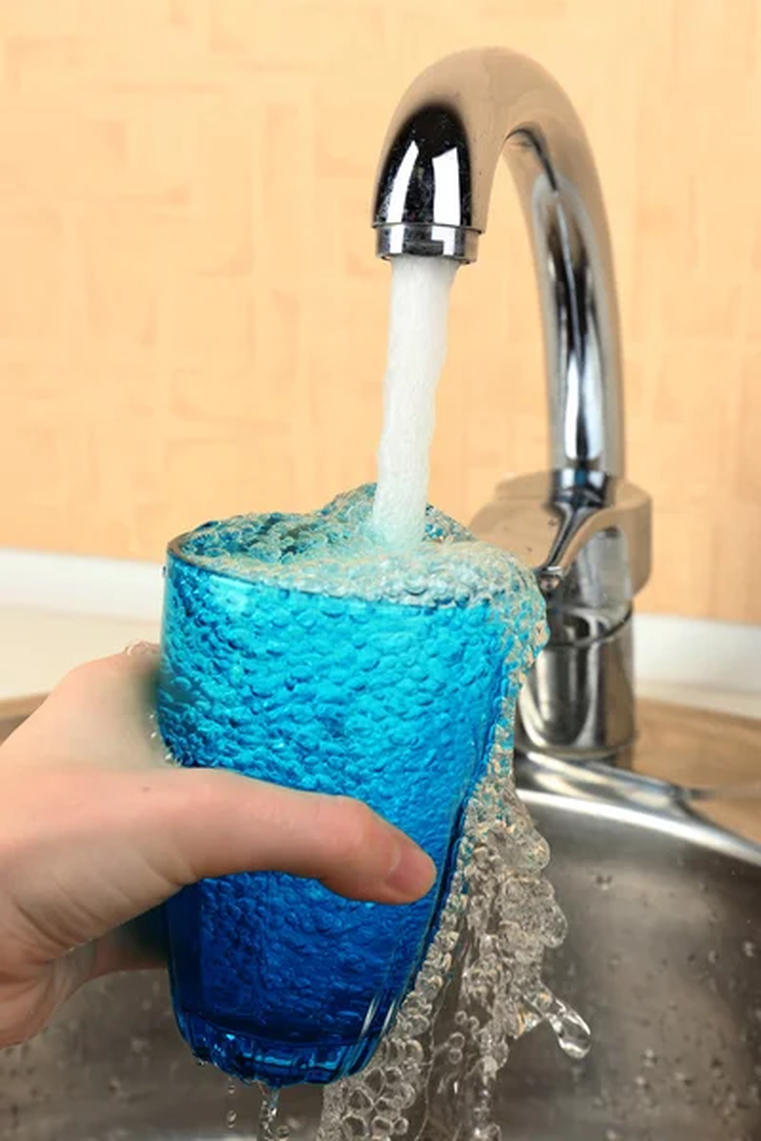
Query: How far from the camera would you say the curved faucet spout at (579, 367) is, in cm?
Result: 73.0 centimetres
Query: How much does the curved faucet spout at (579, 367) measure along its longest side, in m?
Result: 0.228 metres
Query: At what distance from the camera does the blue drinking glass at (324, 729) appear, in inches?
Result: 20.3 inches
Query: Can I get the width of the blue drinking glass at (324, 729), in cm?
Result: 7.2 centimetres
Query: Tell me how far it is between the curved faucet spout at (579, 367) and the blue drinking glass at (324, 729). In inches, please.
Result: 9.8 inches
